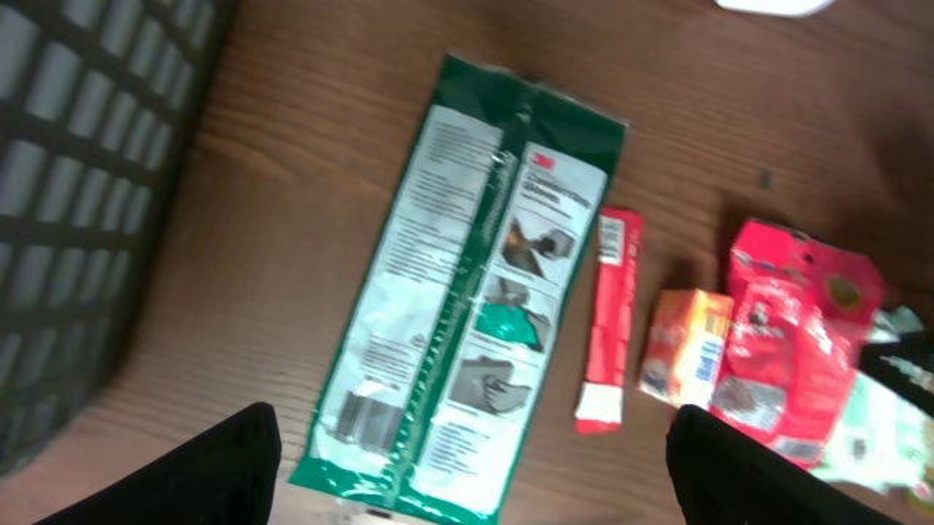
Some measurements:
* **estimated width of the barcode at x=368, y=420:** 1.4 inches.
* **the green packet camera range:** 12.0 inches.
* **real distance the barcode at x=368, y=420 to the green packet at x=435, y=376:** 2.0 inches.
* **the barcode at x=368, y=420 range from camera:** 11.7 inches.
